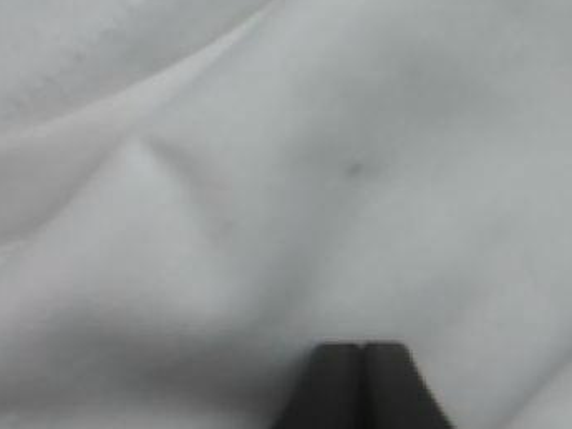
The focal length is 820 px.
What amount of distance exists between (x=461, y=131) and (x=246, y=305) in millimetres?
44

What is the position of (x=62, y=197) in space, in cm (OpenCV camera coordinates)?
(-3.2, -0.2, 12.0)

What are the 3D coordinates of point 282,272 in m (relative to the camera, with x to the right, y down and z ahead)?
(0.000, 0.008, 0.119)

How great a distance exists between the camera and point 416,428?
0.091 m

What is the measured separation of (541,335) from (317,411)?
48 millimetres

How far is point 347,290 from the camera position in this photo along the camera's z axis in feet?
0.403

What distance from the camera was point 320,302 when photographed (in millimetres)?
122

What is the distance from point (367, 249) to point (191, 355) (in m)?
0.030

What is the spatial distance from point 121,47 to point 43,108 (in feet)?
0.045

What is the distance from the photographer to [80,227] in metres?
0.116

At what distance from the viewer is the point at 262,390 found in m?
0.120

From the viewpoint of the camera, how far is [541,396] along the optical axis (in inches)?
5.28

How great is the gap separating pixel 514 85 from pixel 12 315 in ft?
0.269

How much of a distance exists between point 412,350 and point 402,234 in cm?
1.8

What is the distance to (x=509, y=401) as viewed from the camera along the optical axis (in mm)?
127

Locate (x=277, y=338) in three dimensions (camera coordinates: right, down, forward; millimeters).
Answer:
(-1, 18, 120)

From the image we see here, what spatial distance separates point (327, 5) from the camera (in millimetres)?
121

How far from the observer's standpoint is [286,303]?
120mm
